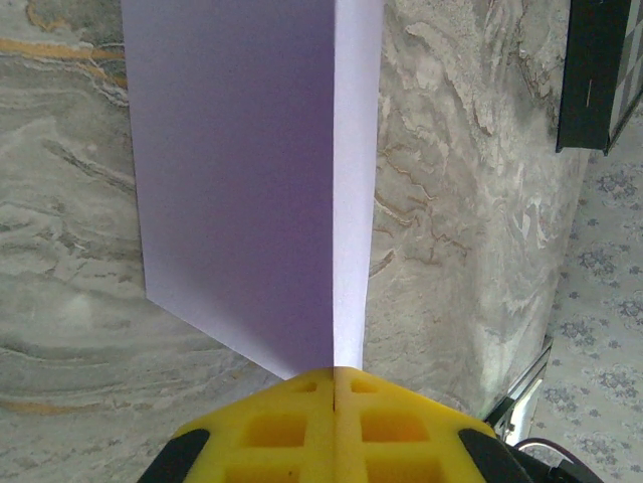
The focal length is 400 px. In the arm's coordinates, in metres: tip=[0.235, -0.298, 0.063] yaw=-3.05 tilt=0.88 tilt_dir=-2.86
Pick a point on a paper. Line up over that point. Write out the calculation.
Paper: at (253, 110)
Going straight down, the gripper lands at: (213, 325)
Offset right in the image ~ -0.010 m, after correcting for the viewing angle (in raw pixels, the point is right of the landing spot)
Offset up in the image ~ 0.063 m
Image right, in the arm's axes = (cos(yaw), sin(yaw)) = (cos(-3.05), sin(-3.05)) = (-0.996, -0.091)
Image up, in the arm's axes = (-sin(yaw), cos(yaw)) = (0.091, -0.996)
Move = offset right * image right + offset up * image up = -0.010 * (-0.996, -0.091) + 0.063 * (0.091, -0.996) = (0.016, -0.062) m
Goal = tip + move = (0.235, -0.298) + (0.016, -0.062) = (0.251, -0.360) m
Length of the move = sqrt(0.016**2 + (-0.062)**2) = 0.064 m
Lined up already (within 0.02 m)? 0.064 >= 0.02, so no
